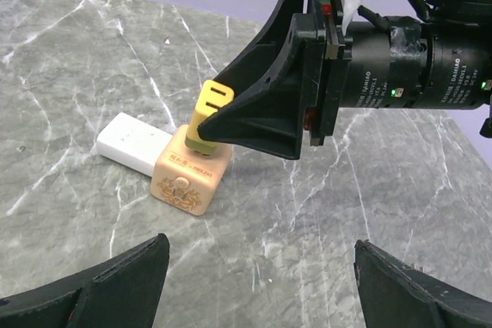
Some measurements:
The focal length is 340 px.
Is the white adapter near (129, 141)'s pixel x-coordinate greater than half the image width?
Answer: No
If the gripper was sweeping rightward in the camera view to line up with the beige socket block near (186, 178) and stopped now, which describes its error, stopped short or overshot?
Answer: Overshot
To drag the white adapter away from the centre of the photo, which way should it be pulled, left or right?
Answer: Left
